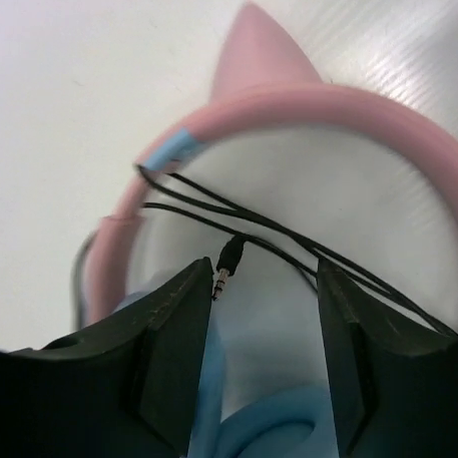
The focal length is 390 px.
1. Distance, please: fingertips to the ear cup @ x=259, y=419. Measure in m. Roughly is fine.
roughly 0.09 m
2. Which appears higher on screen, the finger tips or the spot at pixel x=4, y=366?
the finger tips
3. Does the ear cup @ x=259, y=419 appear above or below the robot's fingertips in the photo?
below
